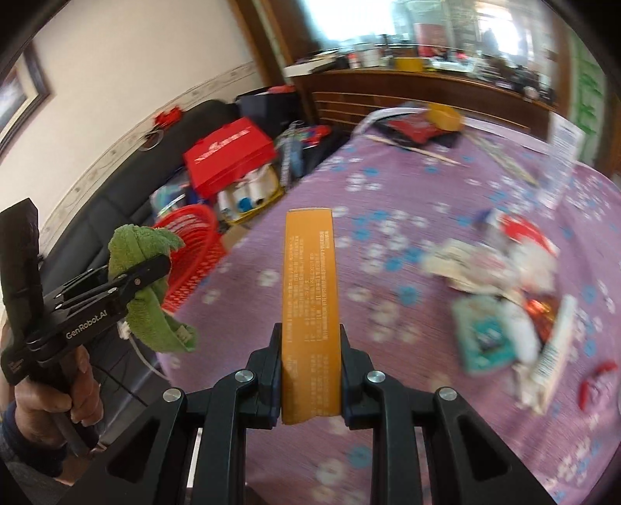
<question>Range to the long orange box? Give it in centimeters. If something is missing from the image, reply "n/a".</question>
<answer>10.1cm</answer>
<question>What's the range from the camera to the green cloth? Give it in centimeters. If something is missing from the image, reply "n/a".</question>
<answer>15.9cm</answer>
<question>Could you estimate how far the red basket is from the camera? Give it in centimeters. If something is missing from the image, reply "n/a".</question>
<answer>43.9cm</answer>
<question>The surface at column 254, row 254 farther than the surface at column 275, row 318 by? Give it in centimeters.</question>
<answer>6.3cm</answer>
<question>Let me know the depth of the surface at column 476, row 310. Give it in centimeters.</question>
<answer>18.5cm</answer>
